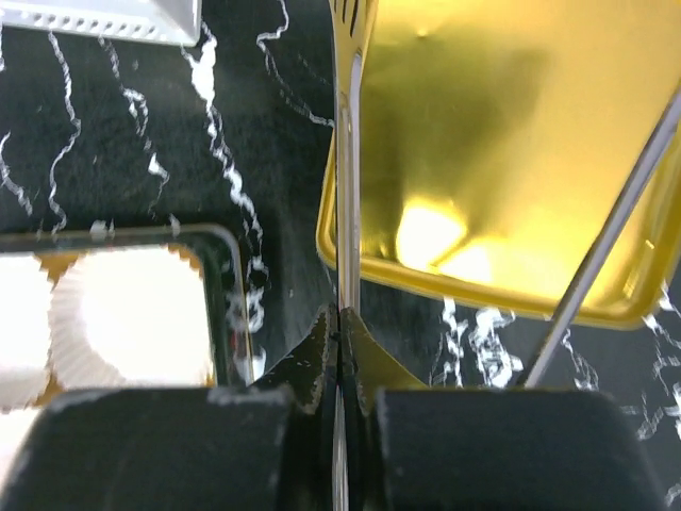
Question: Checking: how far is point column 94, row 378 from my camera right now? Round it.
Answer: 0.21 meters

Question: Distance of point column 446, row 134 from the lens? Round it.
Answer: 0.21 meters

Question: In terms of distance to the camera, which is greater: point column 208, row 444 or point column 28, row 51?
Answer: Point column 28, row 51

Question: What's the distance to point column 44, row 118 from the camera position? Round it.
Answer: 0.21 meters

